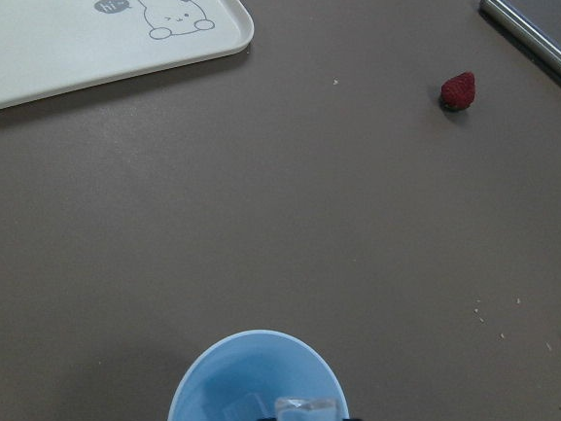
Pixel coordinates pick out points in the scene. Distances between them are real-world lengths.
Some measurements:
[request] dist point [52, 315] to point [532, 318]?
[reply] approx 34.2cm
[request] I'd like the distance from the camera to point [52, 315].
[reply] That's 25.2cm.
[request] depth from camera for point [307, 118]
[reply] Approximately 37.8cm.
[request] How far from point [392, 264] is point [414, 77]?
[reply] About 21.0cm.
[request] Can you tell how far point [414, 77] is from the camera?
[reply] Estimated at 44.8cm.
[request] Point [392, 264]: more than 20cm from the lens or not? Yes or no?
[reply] yes
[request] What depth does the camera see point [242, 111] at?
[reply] I'd estimate 35.9cm.
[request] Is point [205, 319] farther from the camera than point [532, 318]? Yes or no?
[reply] no
